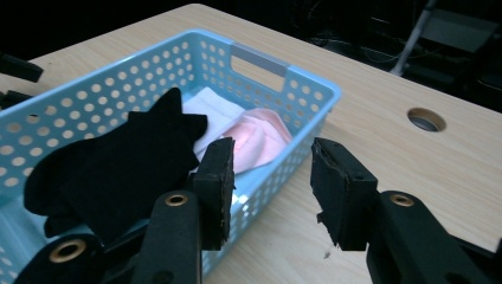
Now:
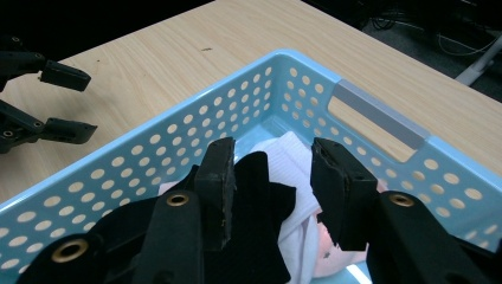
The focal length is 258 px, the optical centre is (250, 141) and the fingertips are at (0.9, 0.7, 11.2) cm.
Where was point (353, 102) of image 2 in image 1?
[243, 55]
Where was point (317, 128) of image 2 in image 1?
[229, 84]
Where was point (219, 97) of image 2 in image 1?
[146, 61]
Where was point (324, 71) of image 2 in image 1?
[223, 38]
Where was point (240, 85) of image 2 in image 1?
[163, 54]
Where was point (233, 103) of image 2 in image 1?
[160, 68]
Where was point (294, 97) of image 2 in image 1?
[209, 65]
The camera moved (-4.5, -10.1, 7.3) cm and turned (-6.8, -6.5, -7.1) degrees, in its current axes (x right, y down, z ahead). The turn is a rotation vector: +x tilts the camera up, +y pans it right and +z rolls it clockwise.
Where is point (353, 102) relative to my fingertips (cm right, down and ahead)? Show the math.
Same point in image 1: (243, 55)
Lens distortion: small
Without the rotation = (243, 55) rotated by (6.8, 6.5, 7.1) degrees = (286, 20)
Disparity in y = 20 − 102 = -82 px
Pixels from centre = 20 − 141 = -121 px
Depth = (focal length × move down − pixels from centre × move ahead) / disparity = (258 × (-10.1) − (-121) × 7.3) / (-82) = (-2605.8 − (-883.3)) / (-82) = -1722.5 / (-82) = 21.0 cm
Right of the camera = (x − centre x) × depth / focal length = (353 − 250) × 21.0 / 258 = 8.4 cm
Down from the camera = (y − centre y) × depth / focal length = (102 − 141) × 21.0 / 258 = -3.2 cm
From the fingertips = (right, down, depth) − fingertips = (8.4, -3.2, 21.0) − (0.9, 0.7, 11.2) = (7.5, -3.9, 9.8) cm
If I closed now, would that point be between the fingertips? no
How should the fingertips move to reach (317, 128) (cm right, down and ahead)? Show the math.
Same point in image 1: (229, 84)
Lens distortion: small
Without the rotation = (229, 84) rotated by (6.8, 6.5, 7.1) degrees = (267, 51)
Disparity in y = 51 − 128 = -77 px
Pixels from centre = 51 − 141 = -90 px
Depth = (focal length × move down − pixels from centre × move ahead) / disparity = (258 × (-10.1) − (-90) × 7.3) / (-77) = (-2605.8 − (-657)) / (-77) = -1948.8 / (-77) = 25.3 cm
Right of the camera = (x − centre x) × depth / focal length = (317 − 250) × 25.3 / 258 = 6.6 cm
Down from the camera = (y − centre y) × depth / focal length = (128 − 141) × 25.3 / 258 = -1.3 cm
From the fingertips = (right, down, depth) − fingertips = (6.6, -1.3, 25.3) − (0.9, 0.7, 11.2) = (5.7, -2.0, 14.1) cm
If I closed now, would that point be between the fingertips? no
